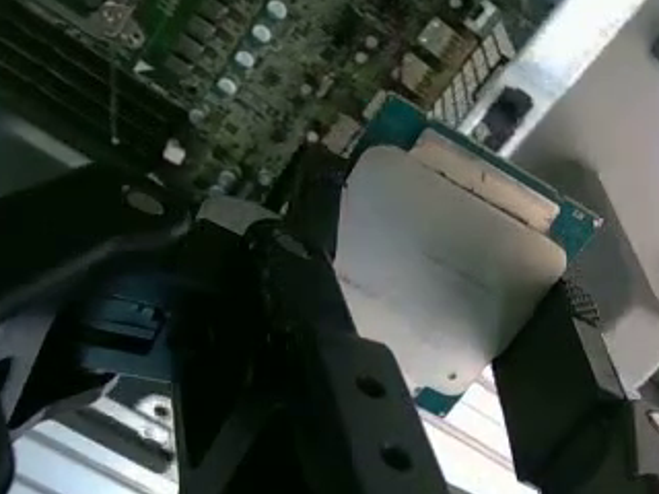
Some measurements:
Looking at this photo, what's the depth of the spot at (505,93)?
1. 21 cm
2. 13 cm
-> 1. 21 cm
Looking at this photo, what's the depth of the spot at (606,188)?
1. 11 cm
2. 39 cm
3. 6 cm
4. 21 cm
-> 2. 39 cm
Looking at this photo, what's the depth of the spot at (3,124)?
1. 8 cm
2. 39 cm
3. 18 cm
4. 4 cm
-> 2. 39 cm
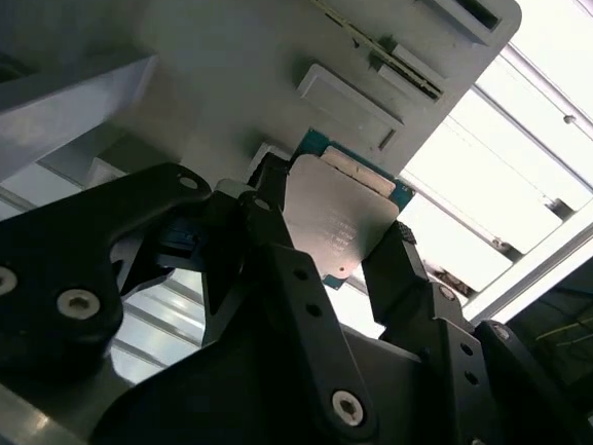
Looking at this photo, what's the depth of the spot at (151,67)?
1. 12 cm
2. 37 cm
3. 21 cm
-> 3. 21 cm
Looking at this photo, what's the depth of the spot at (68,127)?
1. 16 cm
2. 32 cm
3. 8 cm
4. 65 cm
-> 1. 16 cm
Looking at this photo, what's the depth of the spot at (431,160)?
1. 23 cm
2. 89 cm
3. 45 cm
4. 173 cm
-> 1. 23 cm
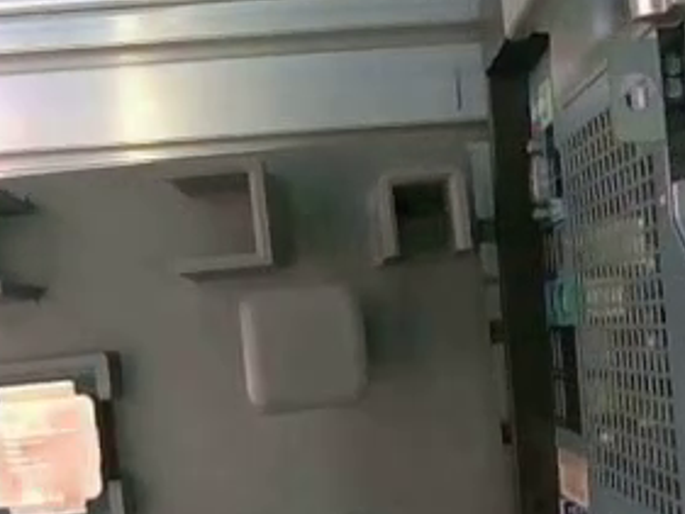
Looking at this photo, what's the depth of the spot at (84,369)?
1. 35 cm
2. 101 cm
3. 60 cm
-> 1. 35 cm
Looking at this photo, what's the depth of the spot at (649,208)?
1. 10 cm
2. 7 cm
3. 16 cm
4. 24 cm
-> 4. 24 cm
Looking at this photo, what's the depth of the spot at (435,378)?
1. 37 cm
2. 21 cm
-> 1. 37 cm
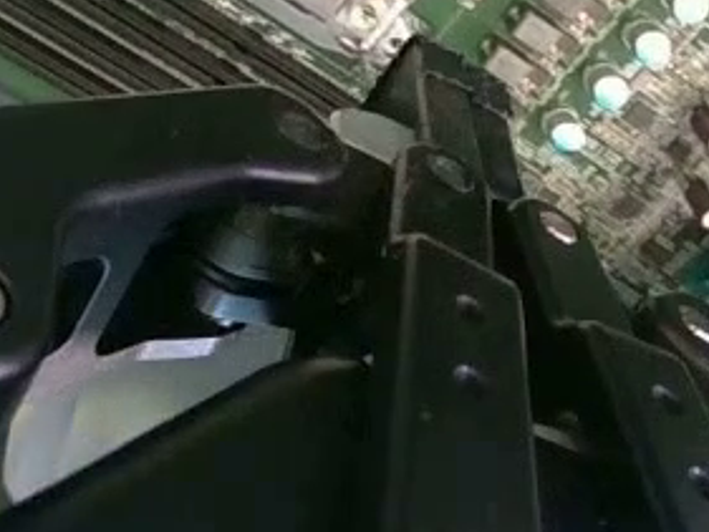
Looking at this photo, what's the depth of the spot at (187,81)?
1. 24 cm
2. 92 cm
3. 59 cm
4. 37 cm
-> 1. 24 cm
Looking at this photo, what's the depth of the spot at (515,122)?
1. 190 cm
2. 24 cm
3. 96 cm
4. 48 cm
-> 2. 24 cm
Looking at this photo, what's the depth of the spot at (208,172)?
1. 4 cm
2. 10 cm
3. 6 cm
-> 2. 10 cm
